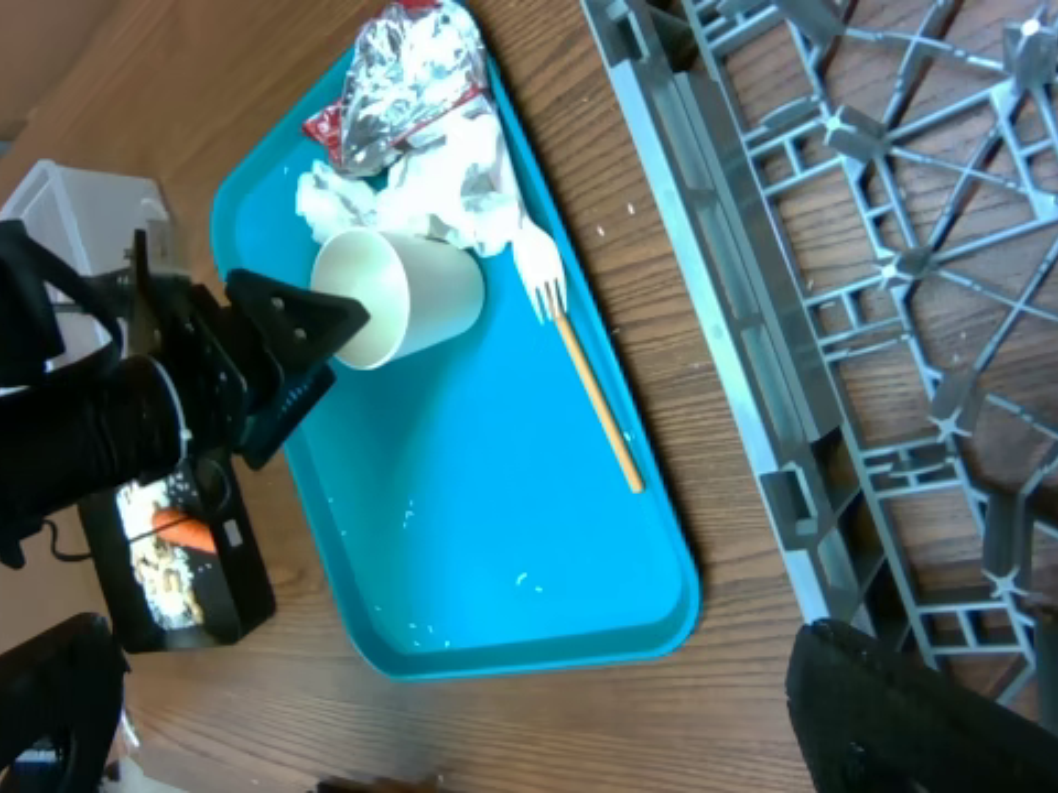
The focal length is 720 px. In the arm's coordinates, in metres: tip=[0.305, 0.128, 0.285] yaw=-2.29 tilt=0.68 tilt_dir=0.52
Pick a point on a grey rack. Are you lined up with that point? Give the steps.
Grey rack: pixel (836, 476)
Going straight down, the gripper lands at: (849, 363)
Error right in the picture ~ 0.004 m
Error up in the picture ~ -0.044 m
Picture right, in the arm's axes = (cos(yaw), sin(yaw)) = (cos(-2.29), sin(-2.29)) = (-0.659, -0.752)
Picture up, in the arm's axes = (-sin(yaw), cos(yaw)) = (0.752, -0.659)
Move = error right * picture right + error up * picture up = 0.004 * (-0.659, -0.752) + (-0.044) * (0.752, -0.659) = (-0.036, 0.026) m
Goal = tip + move = (0.305, 0.128) + (-0.036, 0.026) = (0.269, 0.154) m
Distance to move = sqrt((-0.036)**2 + 0.026**2) = 0.044 m
Lined up (within 0.02 m)? 0.044 >= 0.02, so no
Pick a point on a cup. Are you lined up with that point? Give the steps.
Cup: pixel (413, 278)
Going straight down, the gripper lands at: (849, 363)
Error right in the picture ~ -0.194 m
Error up in the picture ~ 0.032 m
Picture right, in the arm's axes = (cos(yaw), sin(yaw)) = (cos(-2.29), sin(-2.29)) = (-0.659, -0.752)
Picture up, in the arm's axes = (-sin(yaw), cos(yaw)) = (0.752, -0.659)
Move = error right * picture right + error up * picture up = -0.194 * (-0.659, -0.752) + 0.032 * (0.752, -0.659) = (0.152, 0.125) m
Goal = tip + move = (0.305, 0.128) + (0.152, 0.125) = (0.457, 0.253) m
Distance to move = sqrt(0.152**2 + 0.125**2) = 0.197 m
Lined up (within 0.02 m)? 0.197 >= 0.02, so no
